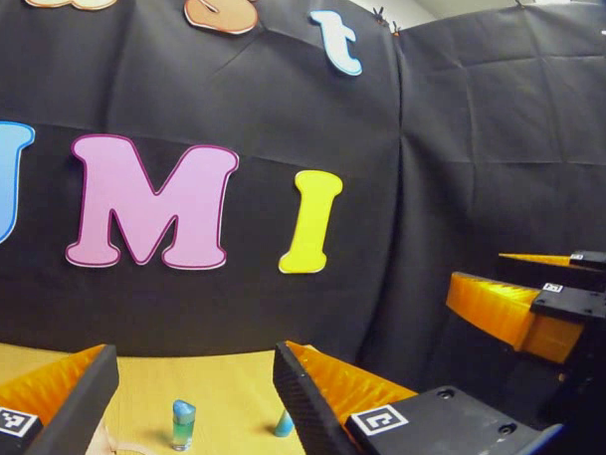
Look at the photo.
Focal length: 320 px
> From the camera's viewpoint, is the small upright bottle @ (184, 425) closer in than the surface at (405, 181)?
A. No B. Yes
B
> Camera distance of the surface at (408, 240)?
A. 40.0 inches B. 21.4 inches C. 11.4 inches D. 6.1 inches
A
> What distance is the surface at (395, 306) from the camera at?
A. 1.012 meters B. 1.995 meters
A
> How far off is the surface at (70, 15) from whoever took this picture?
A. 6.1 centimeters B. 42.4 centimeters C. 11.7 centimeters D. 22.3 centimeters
B
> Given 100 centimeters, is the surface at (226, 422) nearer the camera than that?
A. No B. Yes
B
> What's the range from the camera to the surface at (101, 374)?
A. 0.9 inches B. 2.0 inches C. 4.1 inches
C
